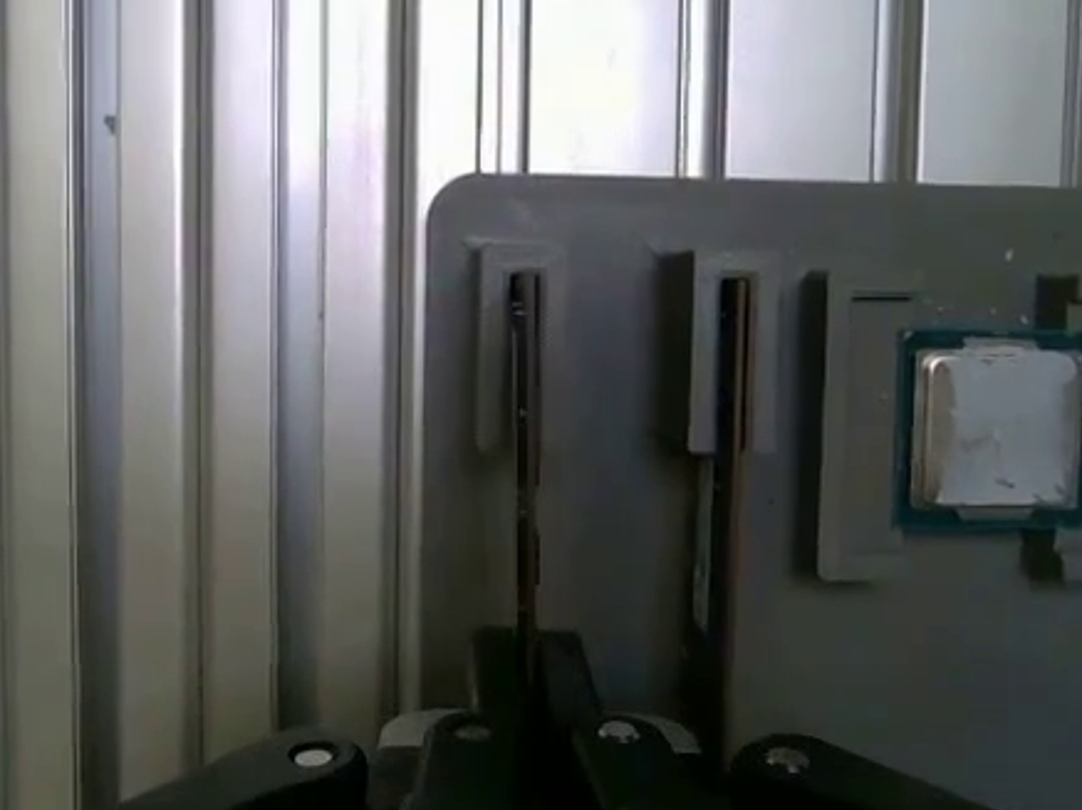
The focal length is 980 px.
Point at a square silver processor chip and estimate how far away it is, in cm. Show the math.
Location: (1001, 402)
Edge pixels: (995, 514), (1001, 341)
Size in the image = √((1001 − 995)² + (514 − 341)²) = 173 px
Real size ≈ 3.2 cm
Depth = focal length × real size ÷ size in the image = 980 × 3.2 ÷ 173 = 18.1 cm
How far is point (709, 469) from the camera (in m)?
0.18
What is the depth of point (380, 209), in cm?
19.0
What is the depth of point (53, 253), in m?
0.19
